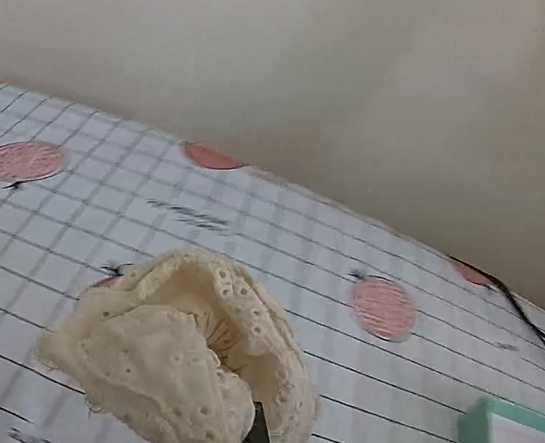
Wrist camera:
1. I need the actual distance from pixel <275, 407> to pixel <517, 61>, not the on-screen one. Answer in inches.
The distance of pixel <275, 407> from pixel <517, 61> is about 17.8 inches.
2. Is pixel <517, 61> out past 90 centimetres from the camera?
no
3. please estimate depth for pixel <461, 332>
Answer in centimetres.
Pixel <461, 332> lies at roughly 37.4 centimetres from the camera.
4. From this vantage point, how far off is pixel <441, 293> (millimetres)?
From where the picture was taken, pixel <441, 293> is about 404 millimetres away.
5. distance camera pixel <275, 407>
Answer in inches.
Pixel <275, 407> sits 4.3 inches from the camera.
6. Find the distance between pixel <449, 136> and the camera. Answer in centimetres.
Pixel <449, 136> sits 47.3 centimetres from the camera.
